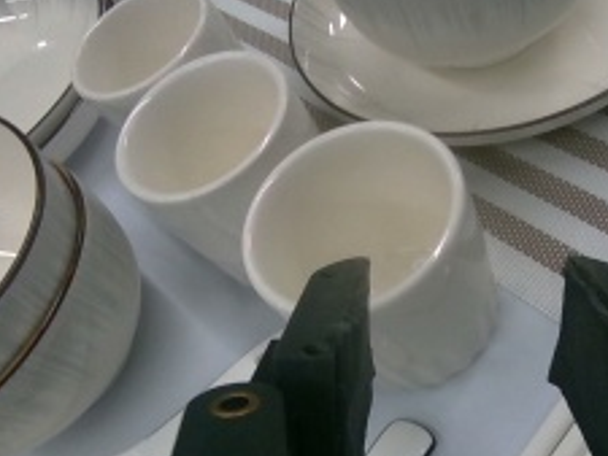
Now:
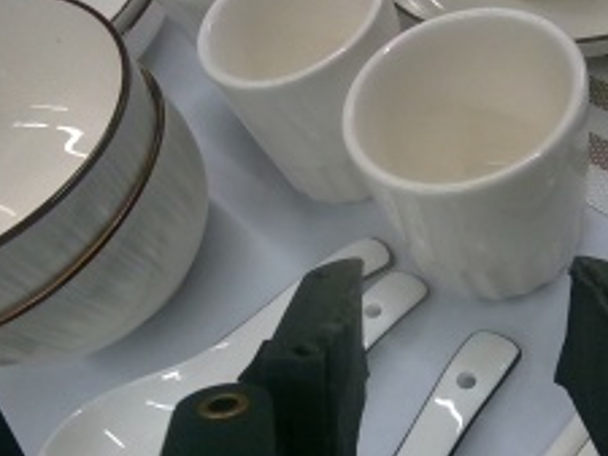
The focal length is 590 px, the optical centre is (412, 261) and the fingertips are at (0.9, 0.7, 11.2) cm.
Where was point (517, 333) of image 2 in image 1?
[433, 419]
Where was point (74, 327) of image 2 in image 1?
[0, 437]
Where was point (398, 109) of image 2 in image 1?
[299, 219]
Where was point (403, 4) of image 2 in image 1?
[329, 89]
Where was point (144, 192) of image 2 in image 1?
[68, 295]
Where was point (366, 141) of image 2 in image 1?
[262, 261]
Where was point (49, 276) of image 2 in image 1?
out of view
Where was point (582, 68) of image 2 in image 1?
[459, 178]
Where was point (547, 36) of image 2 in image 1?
[427, 148]
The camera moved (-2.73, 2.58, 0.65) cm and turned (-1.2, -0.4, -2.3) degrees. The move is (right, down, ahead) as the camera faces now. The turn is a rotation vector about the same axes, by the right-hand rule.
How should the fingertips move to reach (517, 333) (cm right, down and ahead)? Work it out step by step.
In image 1: (433, 419)
Lens distortion: small
With the camera's turn undone = (433, 419) rotated by (1.2, 0.4, 2.3) degrees = (431, 407)
Parallax in x = 431 − 517 = -86 px
Pixels from centre = 431 − 412 = 19 px
Depth = (focal length × move right − pixels from centre × move ahead) ÷ parallax = (590 × (-2.73) − 19 × 0.65) ÷ (-86) = (-1610.7 − 12.35) ÷ (-86) = -1623.05 ÷ (-86) = 18.9 cm
Right of the camera = (x − centre x) × depth ÷ focal length = (517 − 412) × 18.9 ÷ 590 = 3.4 cm
Down from the camera = (y − centre y) × depth ÷ focal length = (333 − 261) × 18.9 ÷ 590 = 2.3 cm
Offset = (right, down, depth) − fingertips = (3.4, 2.3, 18.9) − (0.9, 0.7, 11.2) = (2.5, 1.6, 7.7) cm
Between the fingers? no
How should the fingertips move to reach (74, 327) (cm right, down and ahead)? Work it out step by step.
In image 1: (0, 437)
Lens distortion: small
With the camera's turn undone = (0, 437) rotated by (1.2, 0.4, 2.3) degrees = (2, 406)
Parallax in y = 406 − 327 = 79 px
Pixels from centre = 406 − 261 = 145 px
Depth = (focal length × move down − pixels from centre × move ahead) ÷ parallax = (590 × 2.58 − 145 × 0.65) ÷ 79 = (1522.2 − 94.25) ÷ 79 = 1427.95 ÷ 79 = 18.1 cm
Right of the camera = (x − centre x) × depth ÷ focal length = (74 − 412) × 18.1 ÷ 590 = -10.4 cm
Down from the camera = (y − centre y) × depth ÷ focal length = (327 − 261) × 18.1 ÷ 590 = 2.0 cm
Offset = (right, down, depth) − fingertips = (-10.4, 2.0, 18.1) − (0.9, 0.7, 11.2) = (-11.3, 1.3, 6.9) cm
Between the fingers? no
